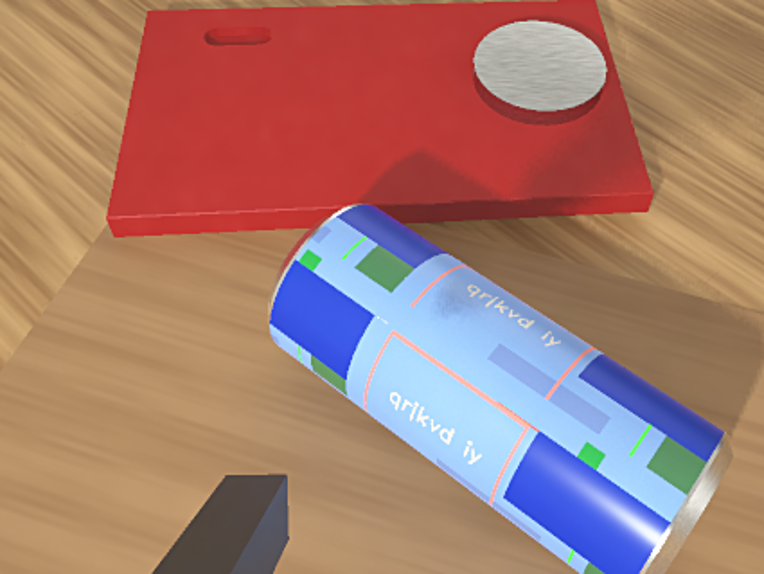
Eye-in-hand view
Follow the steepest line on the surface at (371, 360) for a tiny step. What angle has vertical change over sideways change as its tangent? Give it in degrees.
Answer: 53 degrees
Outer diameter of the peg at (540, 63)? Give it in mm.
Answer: 54 mm
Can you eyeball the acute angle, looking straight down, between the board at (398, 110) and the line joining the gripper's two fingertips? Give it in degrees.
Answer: 5 degrees
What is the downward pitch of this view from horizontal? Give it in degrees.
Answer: 56 degrees
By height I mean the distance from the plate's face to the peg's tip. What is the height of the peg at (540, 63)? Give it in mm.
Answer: 8 mm
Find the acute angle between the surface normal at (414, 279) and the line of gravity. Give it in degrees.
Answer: 4 degrees
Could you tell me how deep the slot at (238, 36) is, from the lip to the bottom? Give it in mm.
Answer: 4 mm
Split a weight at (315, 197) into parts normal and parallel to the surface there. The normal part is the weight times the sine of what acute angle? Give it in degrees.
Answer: 90 degrees
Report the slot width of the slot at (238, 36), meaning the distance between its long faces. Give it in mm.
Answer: 12 mm
